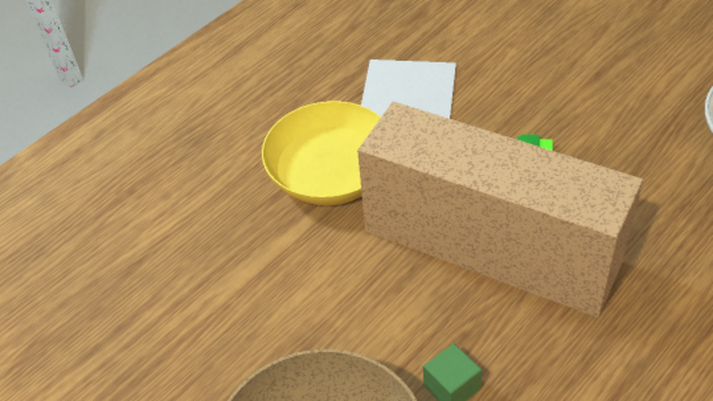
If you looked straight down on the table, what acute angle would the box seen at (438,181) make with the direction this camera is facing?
Approximately 57 deg

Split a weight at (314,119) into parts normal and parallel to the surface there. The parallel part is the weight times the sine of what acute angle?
Approximately 62 deg

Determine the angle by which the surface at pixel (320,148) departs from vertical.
Approximately 90 deg

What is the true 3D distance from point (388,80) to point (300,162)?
Approximately 141 mm

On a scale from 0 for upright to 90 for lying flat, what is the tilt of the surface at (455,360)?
Approximately 90 deg

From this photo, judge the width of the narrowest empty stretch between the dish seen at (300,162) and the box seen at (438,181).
Approximately 5 mm

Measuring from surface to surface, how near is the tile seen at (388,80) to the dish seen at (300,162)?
Approximately 15 mm

